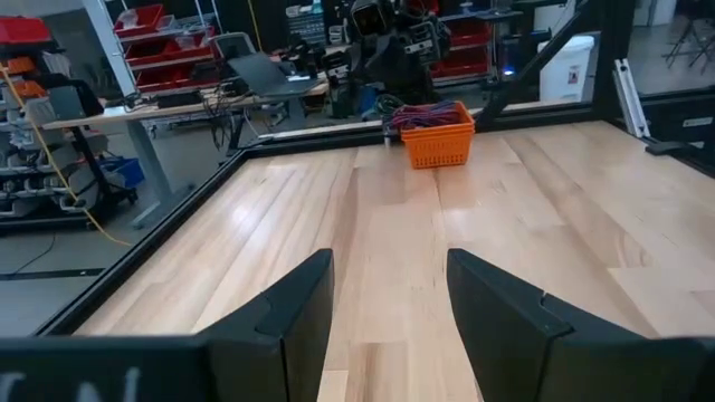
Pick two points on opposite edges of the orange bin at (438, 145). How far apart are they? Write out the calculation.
Actual size ≈ 11.1 cm
Opposite edges: (410, 159), (474, 125)
Apparent size = √((474 - 410)² + (159 - 125)²) = 72 px
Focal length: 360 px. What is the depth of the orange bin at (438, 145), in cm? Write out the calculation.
Distance = focal length · actual size / apparent size = 360 · 11.1 / 72 = 55.5 cm
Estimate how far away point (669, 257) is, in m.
0.34
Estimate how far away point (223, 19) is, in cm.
450.7
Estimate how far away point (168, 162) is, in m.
3.85
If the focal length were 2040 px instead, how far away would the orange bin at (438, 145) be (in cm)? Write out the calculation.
Distance = focal length · actual size / apparent size = 2040 · 11.1 / 72 = 314.5 cm
